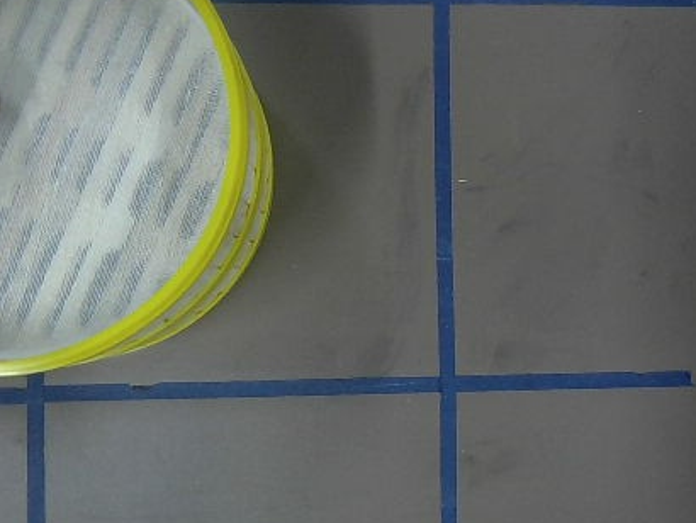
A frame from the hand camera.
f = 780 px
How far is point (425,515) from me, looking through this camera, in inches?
18.4 inches
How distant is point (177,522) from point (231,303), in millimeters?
134 millimeters
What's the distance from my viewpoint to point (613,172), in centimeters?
47.6 centimeters
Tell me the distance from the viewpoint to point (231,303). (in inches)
18.8 inches
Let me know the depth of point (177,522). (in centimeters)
47.2 centimeters
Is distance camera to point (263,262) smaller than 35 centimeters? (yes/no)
no
